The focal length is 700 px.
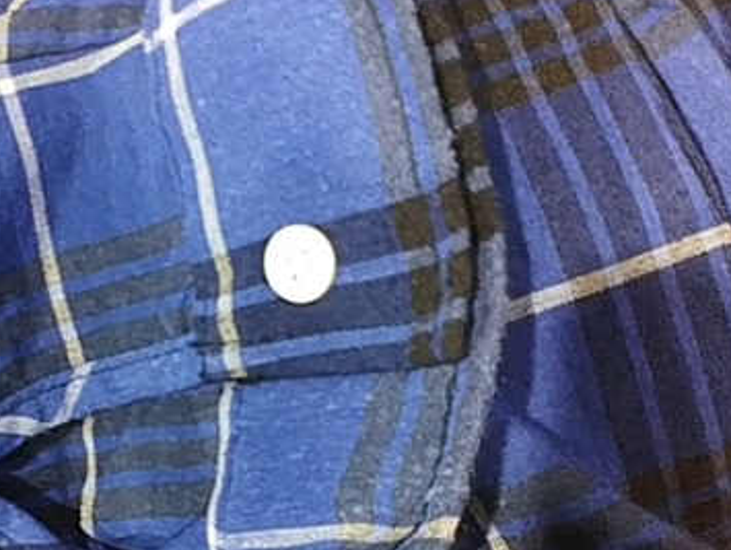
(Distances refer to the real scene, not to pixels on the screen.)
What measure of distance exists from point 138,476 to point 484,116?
9.6 cm

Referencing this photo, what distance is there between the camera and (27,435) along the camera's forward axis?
0.404 feet

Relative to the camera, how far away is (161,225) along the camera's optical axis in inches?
5.18

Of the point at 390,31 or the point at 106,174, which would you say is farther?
the point at 106,174

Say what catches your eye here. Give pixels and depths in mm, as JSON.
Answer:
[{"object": "pocket button", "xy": [299, 262], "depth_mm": 113}]

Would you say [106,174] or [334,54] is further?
[106,174]

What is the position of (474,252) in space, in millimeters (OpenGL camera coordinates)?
(17, 4, -111)

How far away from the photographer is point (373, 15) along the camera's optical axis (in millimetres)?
108

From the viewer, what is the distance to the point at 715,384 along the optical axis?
120mm

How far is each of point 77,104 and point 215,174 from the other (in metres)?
0.036

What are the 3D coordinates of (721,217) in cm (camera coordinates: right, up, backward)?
(6.7, 1.2, -12.2)

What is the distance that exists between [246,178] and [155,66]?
0.031 metres

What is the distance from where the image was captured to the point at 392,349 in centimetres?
11.1

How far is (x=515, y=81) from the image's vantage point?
5.16 inches

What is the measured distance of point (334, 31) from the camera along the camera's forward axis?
10.9cm

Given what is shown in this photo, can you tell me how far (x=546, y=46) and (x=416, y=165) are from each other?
45 millimetres

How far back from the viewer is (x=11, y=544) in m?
0.118
